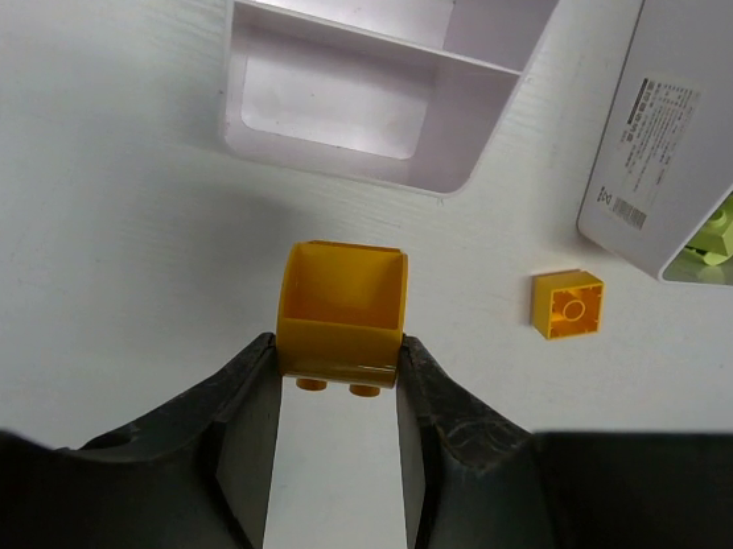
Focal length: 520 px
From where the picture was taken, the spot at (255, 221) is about 26.4 cm away.
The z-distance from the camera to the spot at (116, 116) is 23.6 cm.
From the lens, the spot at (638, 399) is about 35.4 cm away.
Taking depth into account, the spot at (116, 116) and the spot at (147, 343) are 11.9 cm apart.
